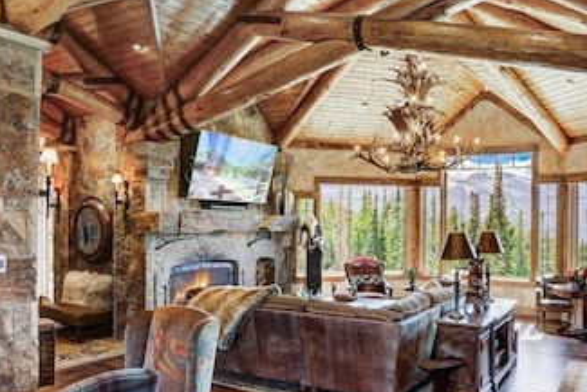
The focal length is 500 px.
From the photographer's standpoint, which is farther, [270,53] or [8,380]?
[270,53]

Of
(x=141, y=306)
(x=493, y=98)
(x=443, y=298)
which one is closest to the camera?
(x=443, y=298)

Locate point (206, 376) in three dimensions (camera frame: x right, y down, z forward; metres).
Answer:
(-0.44, 0.97, 2.67)

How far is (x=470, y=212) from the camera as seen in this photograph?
8.99 meters

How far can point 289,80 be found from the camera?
5862 mm

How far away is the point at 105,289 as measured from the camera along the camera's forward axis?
766 cm

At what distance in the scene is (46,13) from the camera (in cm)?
373

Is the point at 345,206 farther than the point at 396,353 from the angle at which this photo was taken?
Yes

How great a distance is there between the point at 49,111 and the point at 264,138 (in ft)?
10.8

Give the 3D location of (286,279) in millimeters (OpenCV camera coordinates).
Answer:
(-86, 1577, 9351)

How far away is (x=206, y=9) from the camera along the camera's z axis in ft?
20.2

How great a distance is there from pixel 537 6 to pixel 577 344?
4.44 m

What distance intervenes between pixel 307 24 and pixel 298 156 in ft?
15.1

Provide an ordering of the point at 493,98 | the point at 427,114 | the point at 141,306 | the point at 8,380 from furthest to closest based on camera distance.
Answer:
the point at 493,98
the point at 141,306
the point at 427,114
the point at 8,380

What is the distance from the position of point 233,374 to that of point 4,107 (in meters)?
3.19

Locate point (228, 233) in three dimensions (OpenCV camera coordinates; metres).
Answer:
(-1.01, 0.65, 8.39)

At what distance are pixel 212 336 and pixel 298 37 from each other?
371cm

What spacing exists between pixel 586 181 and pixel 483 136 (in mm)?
1965

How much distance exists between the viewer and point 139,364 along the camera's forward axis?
3.25m

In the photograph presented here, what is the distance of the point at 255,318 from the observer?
4.93 m

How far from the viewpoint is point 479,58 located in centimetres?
406

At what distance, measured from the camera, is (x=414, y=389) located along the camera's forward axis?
4663mm
